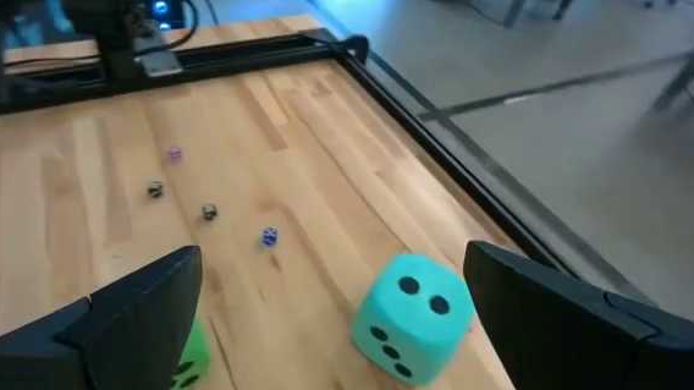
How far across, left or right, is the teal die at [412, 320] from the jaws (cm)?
right 7.3 centimeters

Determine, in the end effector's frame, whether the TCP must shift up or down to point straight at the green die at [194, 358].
down

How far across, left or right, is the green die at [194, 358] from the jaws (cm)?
left 9.3 centimeters

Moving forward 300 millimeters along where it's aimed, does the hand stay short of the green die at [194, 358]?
nope

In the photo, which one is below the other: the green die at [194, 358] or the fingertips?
the green die at [194, 358]

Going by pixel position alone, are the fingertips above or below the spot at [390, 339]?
above

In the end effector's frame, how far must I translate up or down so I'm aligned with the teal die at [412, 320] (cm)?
down 14.4 centimeters

